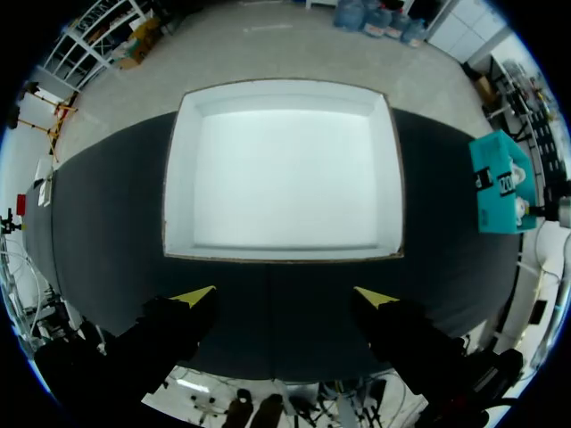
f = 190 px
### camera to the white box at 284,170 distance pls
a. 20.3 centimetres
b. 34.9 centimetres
b.

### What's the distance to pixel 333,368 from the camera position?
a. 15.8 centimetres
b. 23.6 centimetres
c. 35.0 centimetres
c.

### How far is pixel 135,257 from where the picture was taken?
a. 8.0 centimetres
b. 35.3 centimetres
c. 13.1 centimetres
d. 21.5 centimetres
b.

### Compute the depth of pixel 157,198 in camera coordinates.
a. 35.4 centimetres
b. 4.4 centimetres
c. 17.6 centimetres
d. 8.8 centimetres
a.

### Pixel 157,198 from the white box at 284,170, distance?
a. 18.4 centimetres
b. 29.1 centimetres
b.

